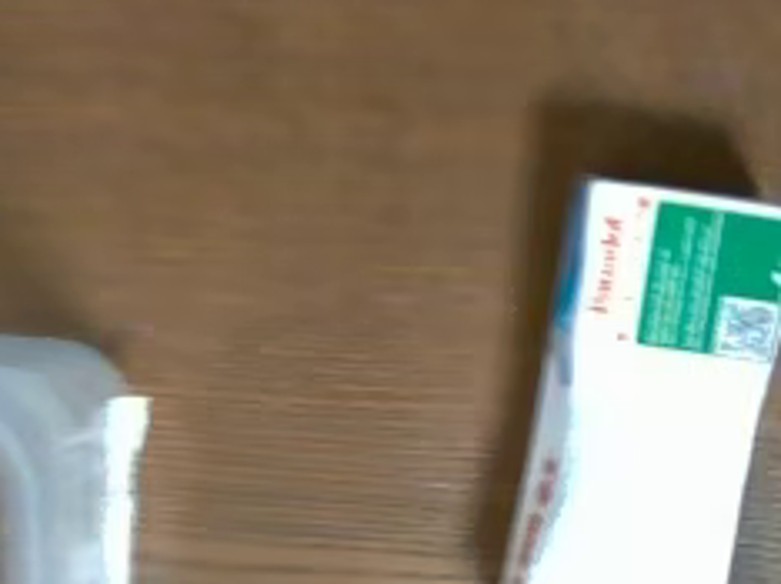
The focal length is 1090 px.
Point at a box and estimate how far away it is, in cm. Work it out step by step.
Location: (675, 255)
Edge pixels: (540, 413), (750, 452)
Apparent size = √((750 - 540)² + (452 - 413)²) = 214 px
True size ≈ 5.1 cm
Depth = focal length × true size / apparent size = 1090 × 5.1 / 214 = 26.0 cm
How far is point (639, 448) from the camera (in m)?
0.26
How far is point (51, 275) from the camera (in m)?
0.28
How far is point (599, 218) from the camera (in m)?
0.25
